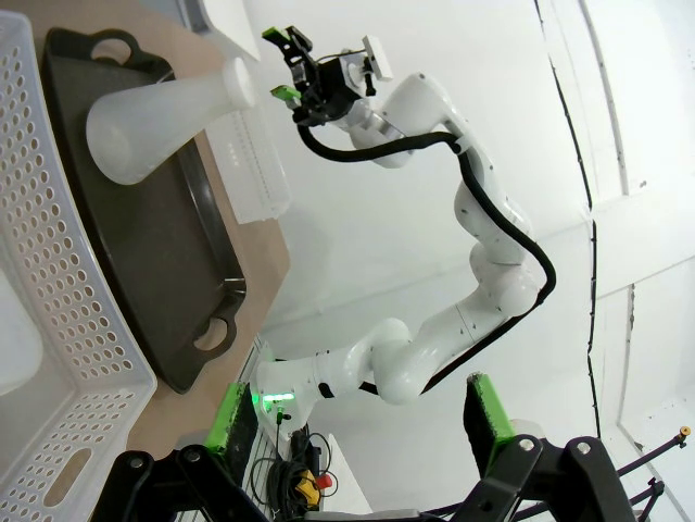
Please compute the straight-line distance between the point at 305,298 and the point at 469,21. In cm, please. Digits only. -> 104.0
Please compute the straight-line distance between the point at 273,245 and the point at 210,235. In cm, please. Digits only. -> 33.9
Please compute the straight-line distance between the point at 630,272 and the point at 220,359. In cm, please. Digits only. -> 155.7
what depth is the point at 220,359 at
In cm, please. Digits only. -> 58.1
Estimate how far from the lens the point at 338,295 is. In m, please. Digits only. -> 1.263
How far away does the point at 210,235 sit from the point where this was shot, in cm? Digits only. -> 59.9
